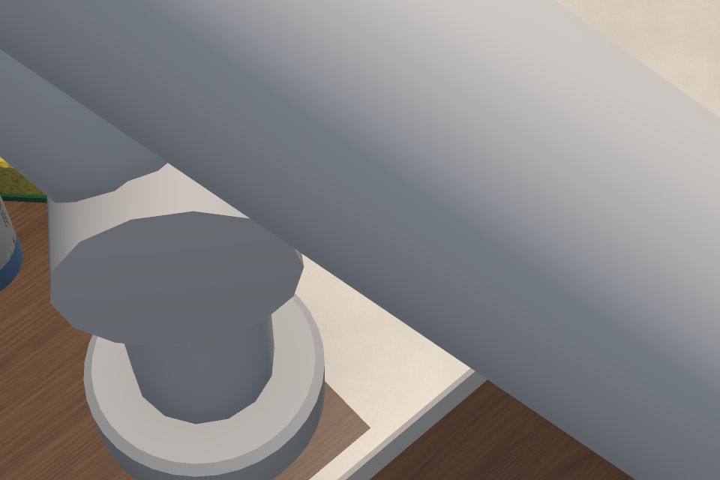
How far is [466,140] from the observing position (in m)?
0.173

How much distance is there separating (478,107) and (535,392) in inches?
2.03

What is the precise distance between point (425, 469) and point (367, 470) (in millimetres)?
651

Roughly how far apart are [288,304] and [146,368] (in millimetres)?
84

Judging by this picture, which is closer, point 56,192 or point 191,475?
point 56,192

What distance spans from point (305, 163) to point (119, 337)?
222 millimetres

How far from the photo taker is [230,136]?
18.0cm

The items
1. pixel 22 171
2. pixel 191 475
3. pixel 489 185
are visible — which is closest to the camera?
pixel 489 185

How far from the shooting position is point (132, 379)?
1.610 ft

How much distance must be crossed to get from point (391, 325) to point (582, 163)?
377 millimetres

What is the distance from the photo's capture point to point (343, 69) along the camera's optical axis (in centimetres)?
17.1

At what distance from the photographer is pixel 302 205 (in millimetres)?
184

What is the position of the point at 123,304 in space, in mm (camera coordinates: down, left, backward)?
(20, 76, -366)

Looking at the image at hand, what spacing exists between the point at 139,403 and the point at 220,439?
0.039 meters

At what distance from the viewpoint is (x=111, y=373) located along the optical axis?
49.2cm

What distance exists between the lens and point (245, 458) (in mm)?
474

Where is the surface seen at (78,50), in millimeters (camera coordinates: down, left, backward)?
(-30, 44, -180)

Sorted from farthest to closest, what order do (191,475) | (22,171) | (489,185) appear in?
(191,475)
(22,171)
(489,185)

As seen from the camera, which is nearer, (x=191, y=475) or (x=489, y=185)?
(x=489, y=185)

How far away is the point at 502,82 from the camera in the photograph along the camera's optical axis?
17.4cm

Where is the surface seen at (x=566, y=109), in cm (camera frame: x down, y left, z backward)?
(-2.0, -3.2, -17.6)

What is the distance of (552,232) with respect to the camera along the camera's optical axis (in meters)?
0.175
